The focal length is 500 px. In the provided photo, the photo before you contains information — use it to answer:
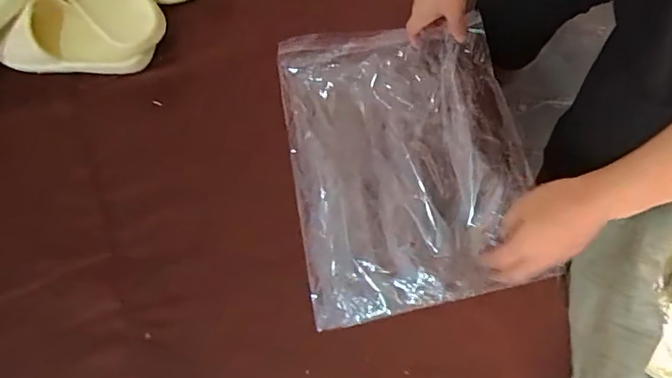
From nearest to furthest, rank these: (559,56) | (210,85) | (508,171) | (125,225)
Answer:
(508,171)
(125,225)
(210,85)
(559,56)

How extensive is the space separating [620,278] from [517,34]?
0.36m

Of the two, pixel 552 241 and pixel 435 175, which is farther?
pixel 435 175

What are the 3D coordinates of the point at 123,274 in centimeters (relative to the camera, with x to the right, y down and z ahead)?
(-29.6, 11.9, 76.1)

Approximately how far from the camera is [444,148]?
2.134 feet

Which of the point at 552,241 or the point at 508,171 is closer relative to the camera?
the point at 552,241

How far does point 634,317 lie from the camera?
48.3cm

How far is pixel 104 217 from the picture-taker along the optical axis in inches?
28.87

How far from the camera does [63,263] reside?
0.73m

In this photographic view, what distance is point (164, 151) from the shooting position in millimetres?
787

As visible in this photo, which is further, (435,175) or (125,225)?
(125,225)

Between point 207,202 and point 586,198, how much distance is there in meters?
0.62

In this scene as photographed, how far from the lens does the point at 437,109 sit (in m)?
0.66

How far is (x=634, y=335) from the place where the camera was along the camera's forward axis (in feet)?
1.57

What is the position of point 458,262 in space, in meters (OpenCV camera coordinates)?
(0.154, 0.091, 0.620)

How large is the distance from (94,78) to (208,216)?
272mm

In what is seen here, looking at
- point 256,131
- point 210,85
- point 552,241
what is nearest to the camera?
point 552,241

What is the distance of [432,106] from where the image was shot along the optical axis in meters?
0.67

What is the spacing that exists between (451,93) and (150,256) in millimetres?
506

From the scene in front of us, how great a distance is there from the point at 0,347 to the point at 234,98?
487 millimetres

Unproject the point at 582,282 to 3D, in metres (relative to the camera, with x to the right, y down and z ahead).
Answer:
(0.288, 0.110, 0.562)

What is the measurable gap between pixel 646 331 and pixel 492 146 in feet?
0.92

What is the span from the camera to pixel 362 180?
655mm
